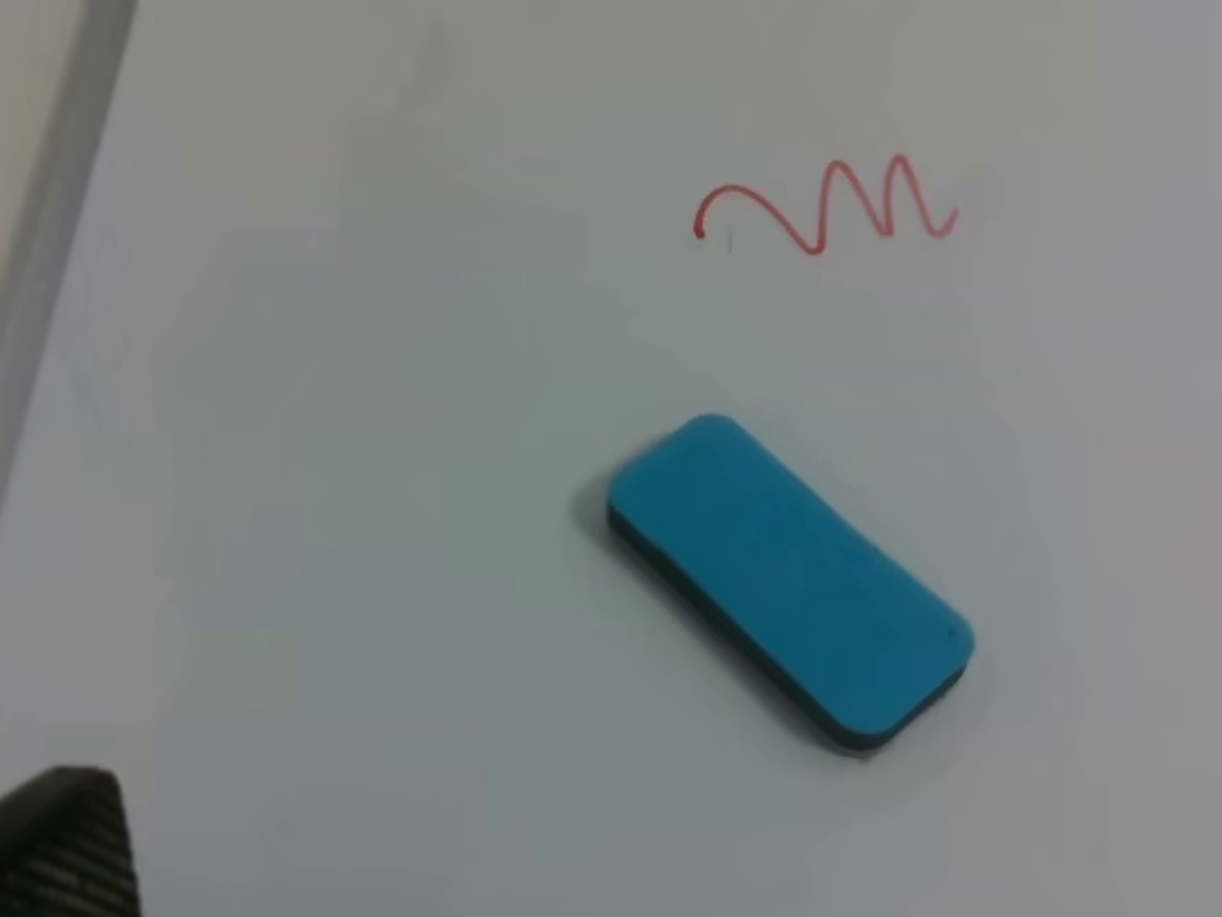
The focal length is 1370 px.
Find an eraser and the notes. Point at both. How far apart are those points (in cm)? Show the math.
Eraser: pixel (789, 579), depth ~ 38.1 cm
Notes: pixel (827, 211), depth ~ 47.4 cm
Gap in the image plane ~ 12.8 cm
Depth gap = 47.4 - 38.1 = 9.3 cm
Distance = sqrt(gap in the image plane**2 + depth gap**2) = sqrt(12.8**2 + 9.3**2) = 15.8 cm
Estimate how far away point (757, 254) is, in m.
0.466
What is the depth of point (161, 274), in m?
0.455
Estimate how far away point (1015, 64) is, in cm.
51.0
